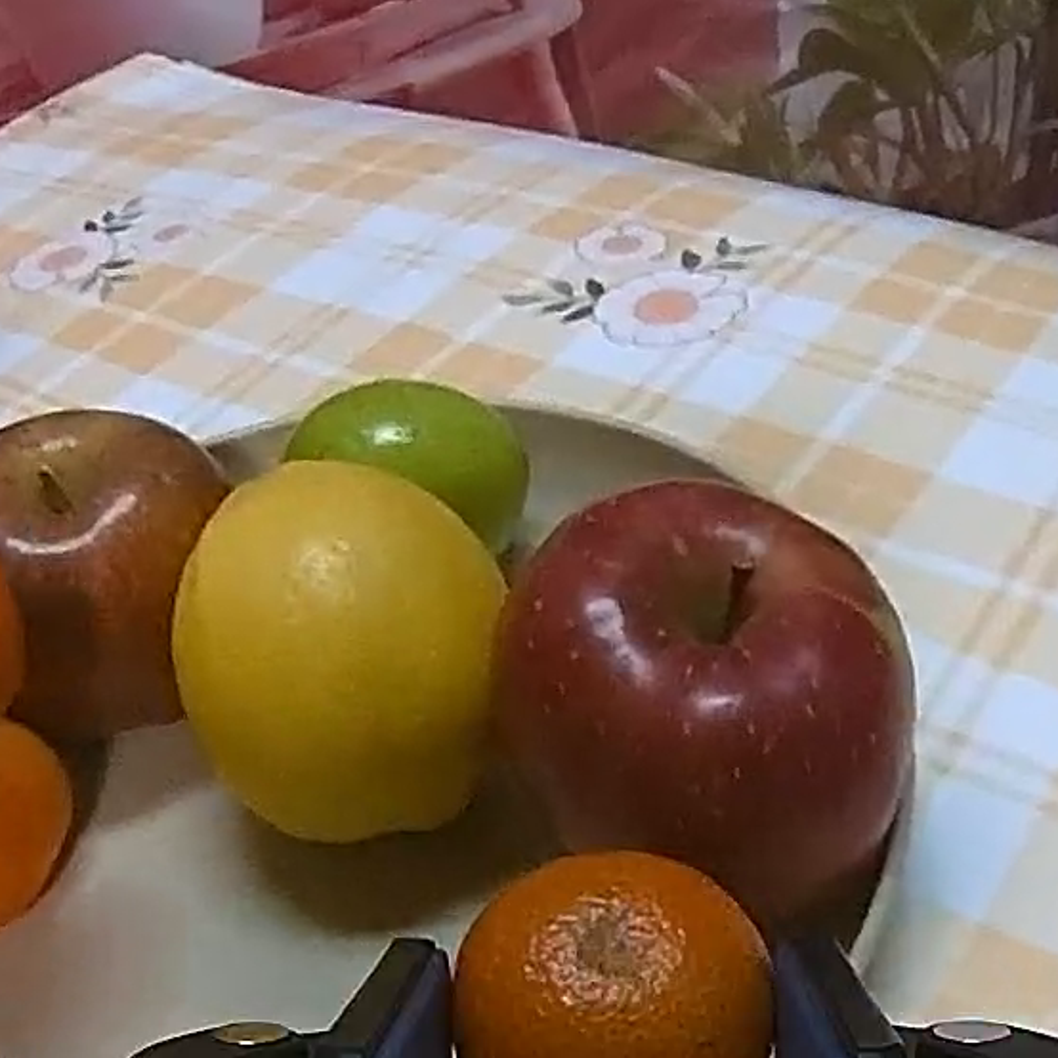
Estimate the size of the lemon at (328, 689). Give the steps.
Actual size ≈ 6.0 cm
Edges: (310, 841), (355, 464)
Apparent size = sqrt((355 - 310)^2 + (841 - 464)^2) = 380 px
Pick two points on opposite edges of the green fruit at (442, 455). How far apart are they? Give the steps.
Actual size ≈ 4.2 cm
Edges: (324, 403), (526, 492)
Apparent size = sqrt((526 - 324)^2 + (492 - 403)^2) = 221 px
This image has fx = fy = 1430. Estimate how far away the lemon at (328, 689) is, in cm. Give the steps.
Depth = focal length * actual size / apparent size = 1430 * 6.0 / 380 = 22.6 cm
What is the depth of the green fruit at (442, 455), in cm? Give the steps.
Depth = focal length * actual size / apparent size = 1430 * 4.2 / 221 = 27.2 cm
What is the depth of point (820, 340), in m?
0.348
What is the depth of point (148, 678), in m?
0.243
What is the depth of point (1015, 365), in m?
0.333
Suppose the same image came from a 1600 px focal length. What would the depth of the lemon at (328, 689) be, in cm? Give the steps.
Depth = focal length * actual size / apparent size = 1600 * 6.0 / 380 = 25.3 cm
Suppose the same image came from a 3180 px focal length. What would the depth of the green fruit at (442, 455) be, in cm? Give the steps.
Depth = focal length * actual size / apparent size = 3180 * 4.2 / 221 = 60.4 cm
